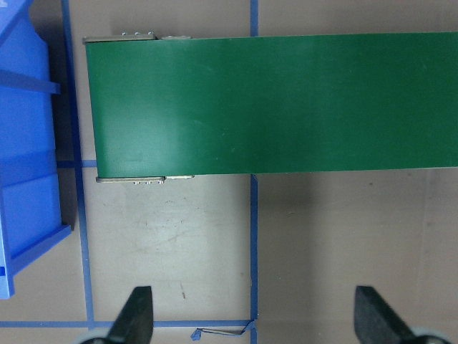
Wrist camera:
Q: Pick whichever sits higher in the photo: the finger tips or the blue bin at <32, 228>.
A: the blue bin at <32, 228>
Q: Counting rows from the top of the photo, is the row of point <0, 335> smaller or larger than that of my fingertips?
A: larger
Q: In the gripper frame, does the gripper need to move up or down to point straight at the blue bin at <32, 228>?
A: down
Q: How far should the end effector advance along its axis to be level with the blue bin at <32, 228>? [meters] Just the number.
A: 0.225
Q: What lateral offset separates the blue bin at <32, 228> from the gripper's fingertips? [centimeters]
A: 24.7 to the left
